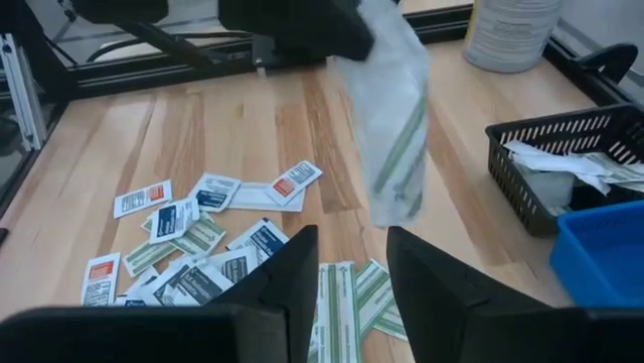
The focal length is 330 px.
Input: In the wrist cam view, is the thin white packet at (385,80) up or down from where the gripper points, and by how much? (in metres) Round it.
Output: 0.05 metres up
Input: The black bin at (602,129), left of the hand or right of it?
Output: Right
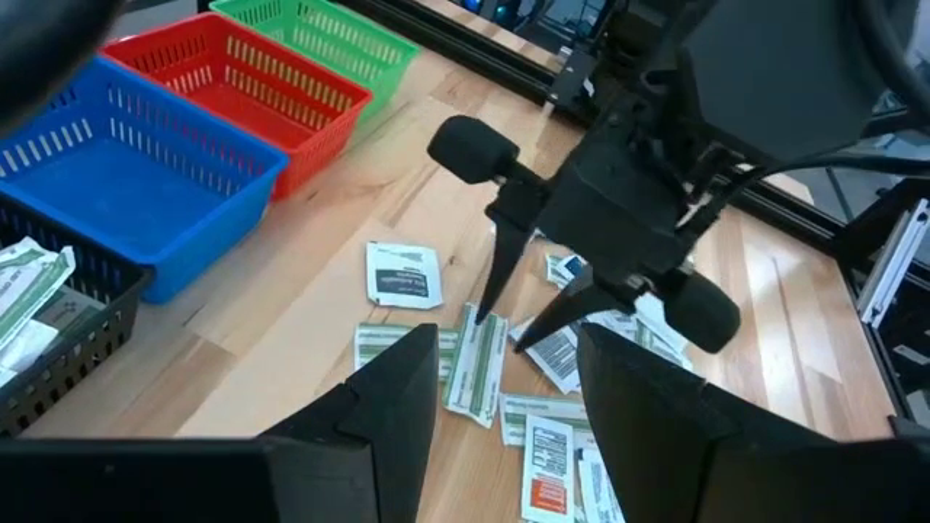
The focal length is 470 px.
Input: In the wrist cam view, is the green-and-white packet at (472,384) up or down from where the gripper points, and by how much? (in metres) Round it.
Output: 0.12 metres down
